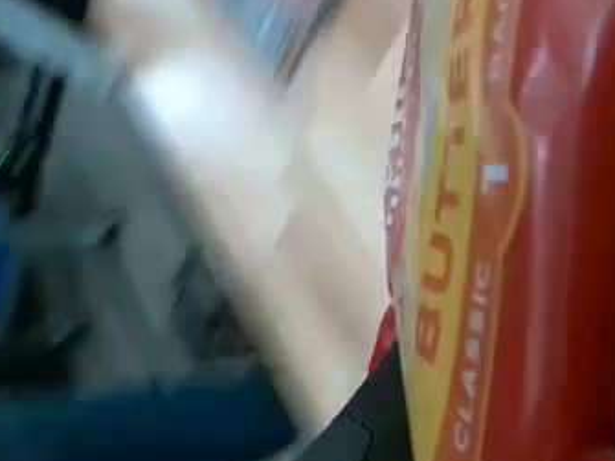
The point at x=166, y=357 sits 88 inches from the camera.
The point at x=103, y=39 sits 25 inches from the camera.
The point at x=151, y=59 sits 21 inches from the camera.
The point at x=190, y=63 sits 19 inches from the camera.
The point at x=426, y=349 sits 3 inches from the camera.
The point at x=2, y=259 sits 100 inches from the camera.
